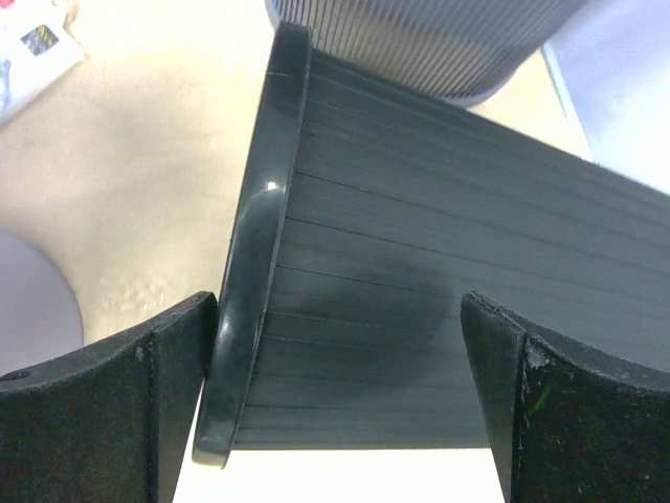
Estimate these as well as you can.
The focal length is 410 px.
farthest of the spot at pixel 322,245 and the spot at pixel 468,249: the spot at pixel 468,249
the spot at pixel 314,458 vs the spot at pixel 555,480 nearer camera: the spot at pixel 555,480
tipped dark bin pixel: 418,271
